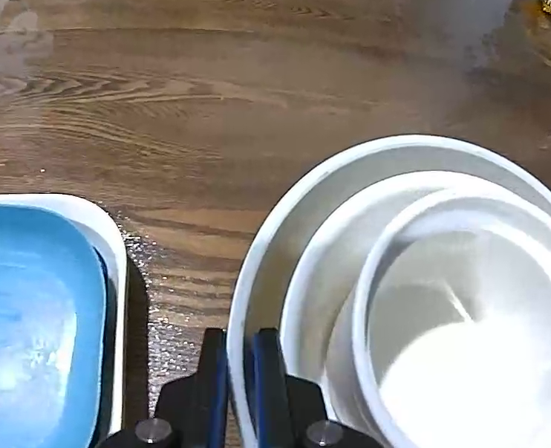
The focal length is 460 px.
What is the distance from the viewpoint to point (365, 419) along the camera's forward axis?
0.10m

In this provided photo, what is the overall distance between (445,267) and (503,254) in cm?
2.0

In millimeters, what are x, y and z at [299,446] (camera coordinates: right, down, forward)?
(5, 40, 75)

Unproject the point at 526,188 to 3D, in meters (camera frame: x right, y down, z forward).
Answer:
(0.090, -0.013, 0.145)

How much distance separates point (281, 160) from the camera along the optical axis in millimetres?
277

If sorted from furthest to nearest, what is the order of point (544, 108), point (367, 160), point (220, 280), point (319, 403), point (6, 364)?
point (544, 108)
point (220, 280)
point (6, 364)
point (367, 160)
point (319, 403)

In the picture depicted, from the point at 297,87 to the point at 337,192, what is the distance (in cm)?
20.9

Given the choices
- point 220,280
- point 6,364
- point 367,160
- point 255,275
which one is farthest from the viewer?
point 220,280

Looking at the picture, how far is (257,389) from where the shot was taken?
3.61 inches

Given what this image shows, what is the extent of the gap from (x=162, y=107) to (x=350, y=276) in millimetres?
210

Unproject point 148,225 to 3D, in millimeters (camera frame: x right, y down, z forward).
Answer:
(-67, 1, 234)

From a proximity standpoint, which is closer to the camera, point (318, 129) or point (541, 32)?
point (318, 129)

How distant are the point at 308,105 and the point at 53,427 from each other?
0.833 feet

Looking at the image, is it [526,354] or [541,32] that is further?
[541,32]

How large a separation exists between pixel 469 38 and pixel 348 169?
399 millimetres

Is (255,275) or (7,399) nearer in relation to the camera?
(255,275)

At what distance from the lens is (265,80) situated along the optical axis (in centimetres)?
32.2

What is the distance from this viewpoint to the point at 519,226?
0.13 metres

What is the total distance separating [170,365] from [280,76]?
22.5 cm

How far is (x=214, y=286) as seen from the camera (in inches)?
8.63

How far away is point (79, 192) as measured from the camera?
23.9 cm

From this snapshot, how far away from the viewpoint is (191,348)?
0.20 metres

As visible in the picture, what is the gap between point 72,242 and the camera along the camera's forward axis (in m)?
0.18
